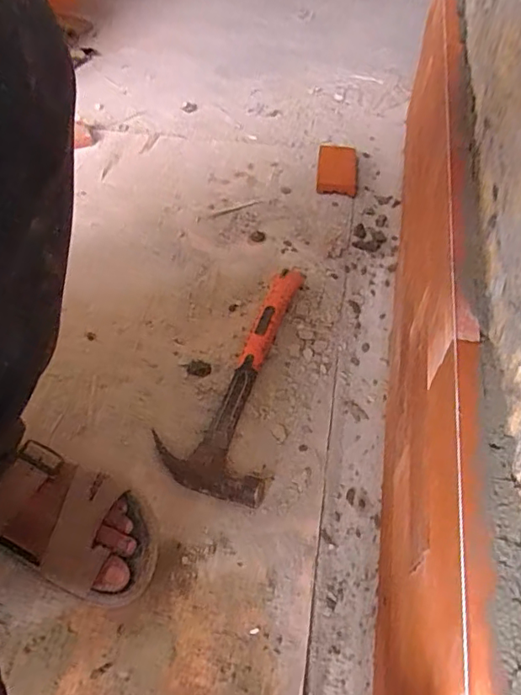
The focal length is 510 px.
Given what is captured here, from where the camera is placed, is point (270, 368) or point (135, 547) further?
point (270, 368)

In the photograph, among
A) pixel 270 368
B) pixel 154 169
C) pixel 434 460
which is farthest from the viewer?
pixel 154 169

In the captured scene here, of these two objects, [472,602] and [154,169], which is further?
[154,169]

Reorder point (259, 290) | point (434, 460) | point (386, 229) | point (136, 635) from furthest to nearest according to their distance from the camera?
point (386, 229)
point (259, 290)
point (136, 635)
point (434, 460)

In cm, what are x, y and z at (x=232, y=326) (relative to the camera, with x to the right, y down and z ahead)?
(-3.5, -2.5, 66.0)

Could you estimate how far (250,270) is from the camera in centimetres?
71.8

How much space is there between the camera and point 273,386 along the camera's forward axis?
22.98 inches

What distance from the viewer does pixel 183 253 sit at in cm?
75.1

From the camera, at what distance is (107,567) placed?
0.435 m

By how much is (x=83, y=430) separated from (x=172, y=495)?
0.131 m

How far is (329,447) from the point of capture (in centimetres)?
54.5

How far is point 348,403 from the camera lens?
0.590 meters

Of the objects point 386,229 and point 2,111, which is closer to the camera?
point 2,111

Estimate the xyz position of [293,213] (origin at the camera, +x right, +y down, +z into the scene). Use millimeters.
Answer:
(51, -204, 806)

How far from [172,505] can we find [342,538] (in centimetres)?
17.1

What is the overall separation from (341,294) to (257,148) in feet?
1.242

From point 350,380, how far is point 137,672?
36.9 centimetres

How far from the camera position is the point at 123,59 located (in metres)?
1.169

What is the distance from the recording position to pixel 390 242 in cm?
77.4

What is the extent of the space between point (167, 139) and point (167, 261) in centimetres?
31.5

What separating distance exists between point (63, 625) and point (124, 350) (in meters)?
0.311

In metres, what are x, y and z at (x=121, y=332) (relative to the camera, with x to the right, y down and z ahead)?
(-0.174, -0.017, 0.654)

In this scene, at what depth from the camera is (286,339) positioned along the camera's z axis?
628 mm
